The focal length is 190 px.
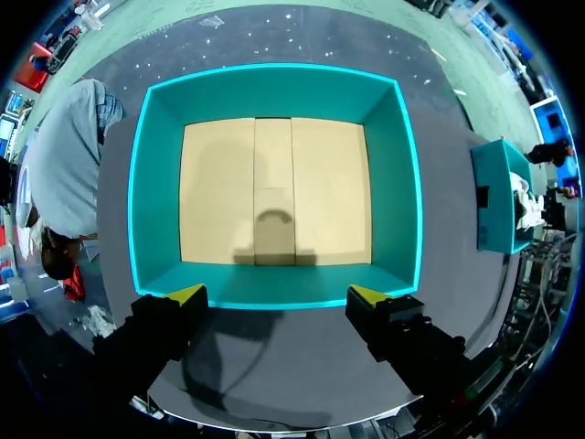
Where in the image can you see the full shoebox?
(494,197)

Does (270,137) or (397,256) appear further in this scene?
(270,137)

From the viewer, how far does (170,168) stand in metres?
0.282

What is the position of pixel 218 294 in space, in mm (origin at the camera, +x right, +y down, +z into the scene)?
(-80, 89, 209)

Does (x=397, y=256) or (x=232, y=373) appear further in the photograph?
(x=232, y=373)

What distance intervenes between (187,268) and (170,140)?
8.72 inches

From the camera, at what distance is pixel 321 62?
326 millimetres

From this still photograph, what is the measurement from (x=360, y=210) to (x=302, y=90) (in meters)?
0.226

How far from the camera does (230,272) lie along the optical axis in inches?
11.19

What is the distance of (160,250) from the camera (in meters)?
0.252

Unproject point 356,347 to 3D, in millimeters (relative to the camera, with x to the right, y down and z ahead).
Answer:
(157, 284, 339)

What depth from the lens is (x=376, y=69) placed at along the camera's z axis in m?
0.330

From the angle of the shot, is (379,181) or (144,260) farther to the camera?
(379,181)

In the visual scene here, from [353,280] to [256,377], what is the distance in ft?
1.096

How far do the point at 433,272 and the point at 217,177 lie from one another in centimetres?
50.7

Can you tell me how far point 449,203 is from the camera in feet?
1.126

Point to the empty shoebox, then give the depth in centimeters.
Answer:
[274, 91], 24.4 centimeters

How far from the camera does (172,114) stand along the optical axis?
0.261 metres

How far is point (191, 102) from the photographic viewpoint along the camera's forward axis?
0.247m
